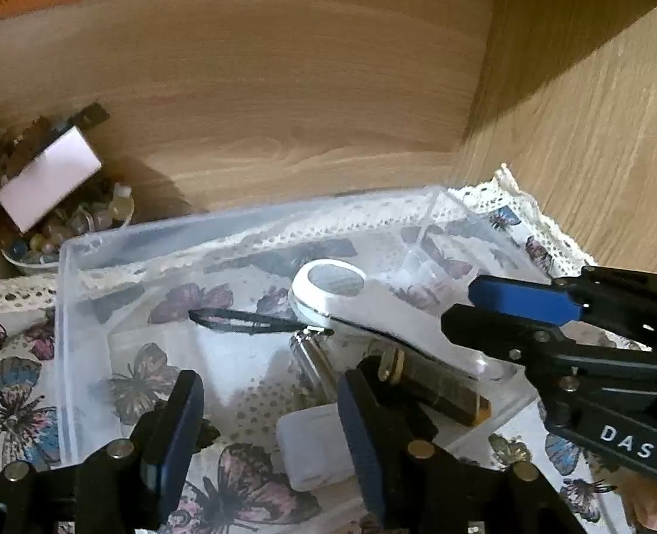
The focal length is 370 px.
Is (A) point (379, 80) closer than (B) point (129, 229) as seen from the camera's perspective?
No

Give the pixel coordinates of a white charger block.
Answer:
[309,452]

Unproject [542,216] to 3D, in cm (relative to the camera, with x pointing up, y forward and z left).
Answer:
(5.9, 35.7, -24.3)

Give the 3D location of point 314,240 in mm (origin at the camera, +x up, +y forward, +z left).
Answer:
(22, 303, 11)

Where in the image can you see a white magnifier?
(354, 298)

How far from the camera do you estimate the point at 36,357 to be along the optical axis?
15.8cm

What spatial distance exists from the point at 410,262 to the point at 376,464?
23.8 centimetres

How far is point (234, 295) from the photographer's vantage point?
0.24 m

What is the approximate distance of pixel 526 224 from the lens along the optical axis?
38.5 cm

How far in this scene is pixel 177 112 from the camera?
264 mm

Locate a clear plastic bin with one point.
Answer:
(106, 255)

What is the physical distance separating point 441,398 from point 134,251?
0.18 m

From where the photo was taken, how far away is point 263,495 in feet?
0.47

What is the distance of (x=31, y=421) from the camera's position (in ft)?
0.43

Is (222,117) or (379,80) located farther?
(379,80)

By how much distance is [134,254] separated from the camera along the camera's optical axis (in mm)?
177

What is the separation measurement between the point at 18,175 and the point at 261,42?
0.21 m

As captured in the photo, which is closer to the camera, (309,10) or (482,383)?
(482,383)

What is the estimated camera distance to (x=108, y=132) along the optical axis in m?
0.24

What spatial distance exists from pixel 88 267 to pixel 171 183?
160 millimetres
